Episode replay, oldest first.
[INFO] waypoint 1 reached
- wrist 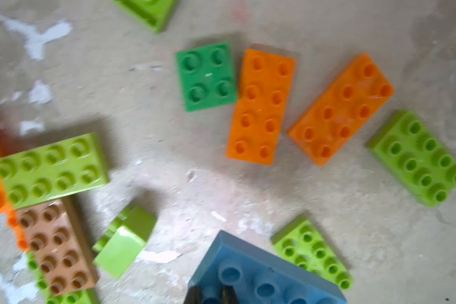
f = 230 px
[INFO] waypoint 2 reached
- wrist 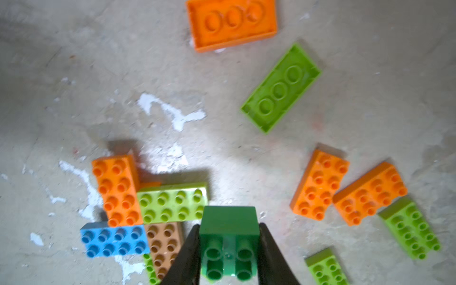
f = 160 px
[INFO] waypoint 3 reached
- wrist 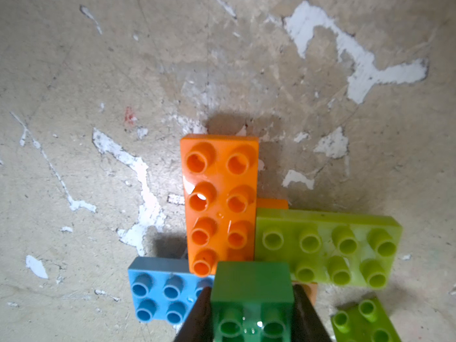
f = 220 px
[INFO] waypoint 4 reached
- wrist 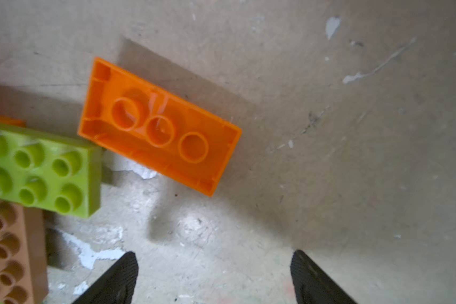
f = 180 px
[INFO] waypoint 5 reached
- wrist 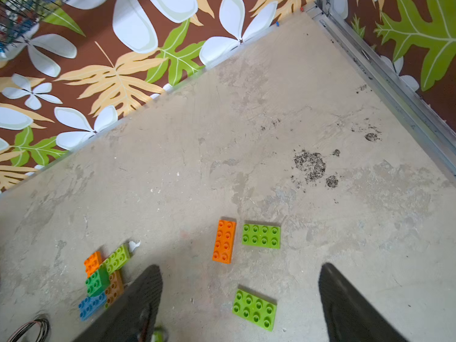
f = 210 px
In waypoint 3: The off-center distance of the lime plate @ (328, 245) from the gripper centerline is 3.5 cm right.
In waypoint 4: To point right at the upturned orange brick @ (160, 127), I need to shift 2.5 cm left and 6.3 cm up.
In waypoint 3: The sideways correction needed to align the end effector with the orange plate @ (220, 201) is 1.3 cm left.
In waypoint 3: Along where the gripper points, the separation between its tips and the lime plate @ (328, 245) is 1.3 cm.
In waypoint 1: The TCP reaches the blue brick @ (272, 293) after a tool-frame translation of 2.5 cm right, 0.5 cm up and 0.2 cm back.
